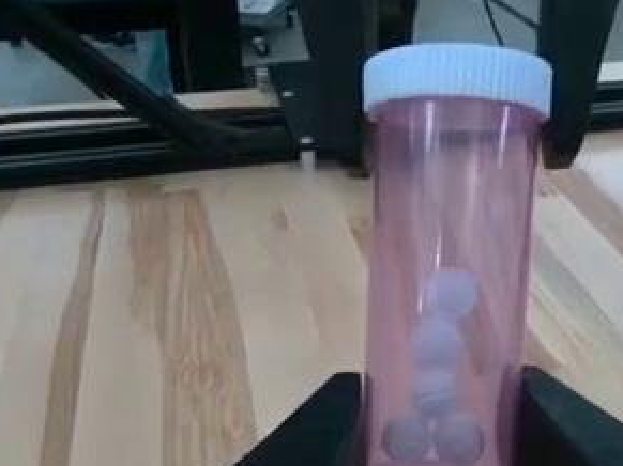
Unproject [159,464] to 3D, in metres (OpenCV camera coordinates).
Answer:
(-0.072, 0.111, 0.330)

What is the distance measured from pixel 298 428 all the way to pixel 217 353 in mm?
323

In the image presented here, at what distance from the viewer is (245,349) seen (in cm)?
39.9

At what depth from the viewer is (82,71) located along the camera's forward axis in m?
0.543

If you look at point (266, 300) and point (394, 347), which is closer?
point (394, 347)

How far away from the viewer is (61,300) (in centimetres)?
44.5

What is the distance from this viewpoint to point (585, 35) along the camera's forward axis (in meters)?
0.097

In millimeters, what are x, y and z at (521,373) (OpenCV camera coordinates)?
(30, 20, 95)

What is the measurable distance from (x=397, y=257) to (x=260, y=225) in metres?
0.425

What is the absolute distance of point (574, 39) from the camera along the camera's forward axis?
0.097 meters

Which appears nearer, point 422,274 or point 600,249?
point 422,274

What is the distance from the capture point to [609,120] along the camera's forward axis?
2.102 ft

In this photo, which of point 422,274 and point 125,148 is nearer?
point 422,274

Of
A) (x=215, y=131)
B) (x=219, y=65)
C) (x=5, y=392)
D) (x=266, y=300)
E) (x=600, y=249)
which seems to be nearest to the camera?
(x=5, y=392)

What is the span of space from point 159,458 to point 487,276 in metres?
0.281

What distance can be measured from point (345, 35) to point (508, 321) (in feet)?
0.156

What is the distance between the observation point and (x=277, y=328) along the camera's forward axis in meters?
0.413

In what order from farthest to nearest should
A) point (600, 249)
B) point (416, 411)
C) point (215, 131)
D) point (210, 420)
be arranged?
point (215, 131) > point (600, 249) > point (210, 420) > point (416, 411)

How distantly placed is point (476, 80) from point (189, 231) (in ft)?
1.428

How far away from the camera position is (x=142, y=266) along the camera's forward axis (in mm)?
474

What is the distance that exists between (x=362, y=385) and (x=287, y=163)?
50.8cm

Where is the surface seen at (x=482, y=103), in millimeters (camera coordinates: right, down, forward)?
(22, -17, 90)

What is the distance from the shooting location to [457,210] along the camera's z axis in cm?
9.0
